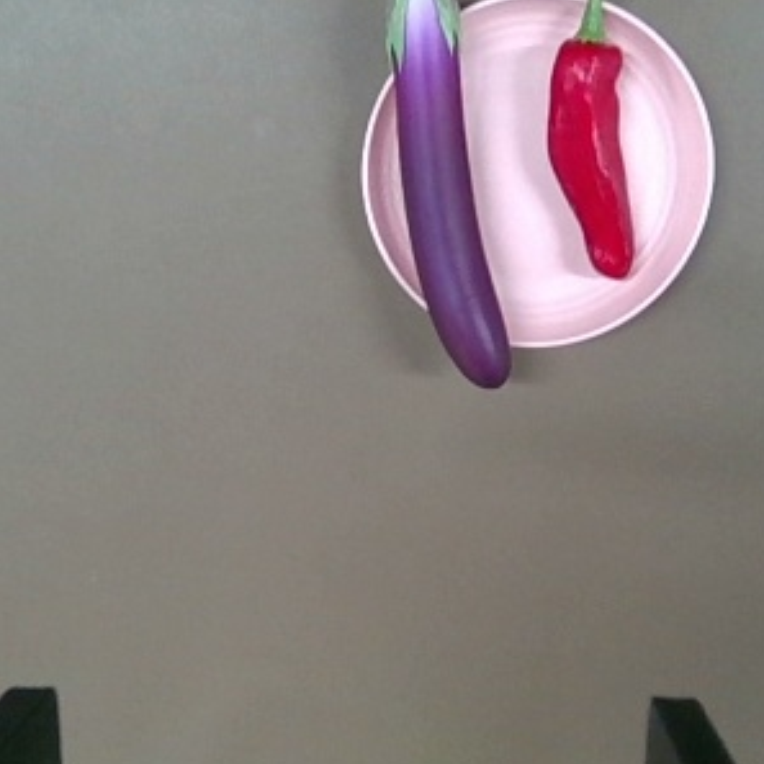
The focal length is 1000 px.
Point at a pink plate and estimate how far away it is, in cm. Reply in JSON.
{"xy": [559, 302], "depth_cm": 59.9}
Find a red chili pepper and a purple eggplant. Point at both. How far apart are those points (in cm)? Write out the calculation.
Red chili pepper: at (582, 124), depth: about 54.6 cm
Purple eggplant: at (423, 32), depth: about 50.6 cm
Offset across the image: about 9.5 cm
Depth offset = 54.6 - 50.6 = 4.0 cm
Distance = sqrt(offset across the image^2 + depth offset^2) = sqrt(9.5^2 + 4.0^2) = 10.3 cm
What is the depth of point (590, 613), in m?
0.66
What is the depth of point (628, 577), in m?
0.65
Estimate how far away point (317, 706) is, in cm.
68.0
